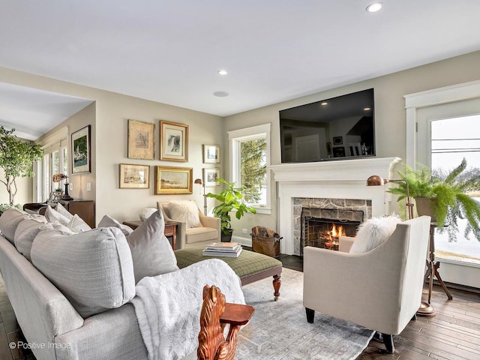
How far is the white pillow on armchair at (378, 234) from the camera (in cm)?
201.2
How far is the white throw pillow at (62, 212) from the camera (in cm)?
255.7
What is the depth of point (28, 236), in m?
1.571
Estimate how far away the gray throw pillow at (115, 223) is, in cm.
187.5
